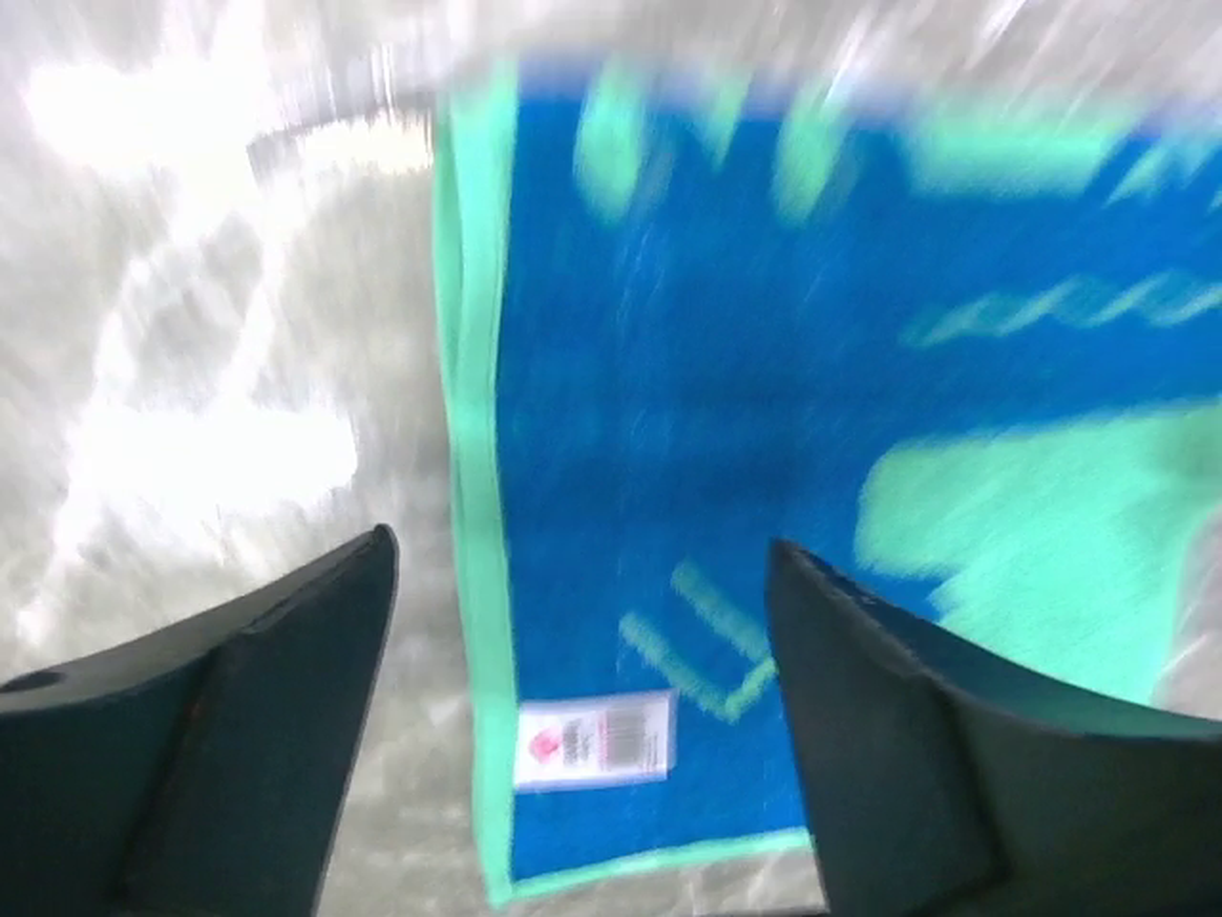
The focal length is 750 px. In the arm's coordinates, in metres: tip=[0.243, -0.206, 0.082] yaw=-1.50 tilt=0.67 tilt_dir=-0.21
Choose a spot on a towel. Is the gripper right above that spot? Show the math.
Towel: at (898, 335)
Going straight down, the gripper lands at: (537, 468)
Error right in the picture ≈ 0.108 m
Error up in the picture ≈ 0.038 m
Picture right, in the arm's axes = (cos(yaw), sin(yaw)) = (cos(-1.50), sin(-1.50)) = (0.071, -0.997)
Picture up, in the arm's axes = (-sin(yaw), cos(yaw)) = (0.997, 0.071)
Move = error right × picture right + error up × picture up = 0.108 × (0.071, -0.997) + 0.038 × (0.997, 0.071) = (0.046, -0.105) m
Target = tip + move = (0.243, -0.206) + (0.046, -0.105) = (0.289, -0.311) m
Length of the move = √(0.046² + (-0.105)²) = 0.115 m
Lined up (within 0.02 m)? 0.115 ≥ 0.02, so no
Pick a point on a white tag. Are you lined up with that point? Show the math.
White tag: at (587, 744)
Going straight down, the gripper lands at: (537, 468)
Error right in the picture ≈ 0.015 m
Error up in the picture ≈ -0.096 m
Picture right, in the arm's axes = (cos(yaw), sin(yaw)) = (cos(-1.50), sin(-1.50)) = (0.071, -0.997)
Picture up, in the arm's axes = (-sin(yaw), cos(yaw)) = (0.997, 0.071)
Move = error right × picture right + error up × picture up = 0.015 × (0.071, -0.997) + (-0.096) × (0.997, 0.071) = (-0.095, -0.022) m
Target = tip + move = (0.243, -0.206) + (-0.095, -0.022) = (0.148, -0.228) m
Length of the move = √((-0.095)² + (-0.022)²) = 0.098 m
Lined up (within 0.02 m)? 0.098 ≥ 0.02, so no
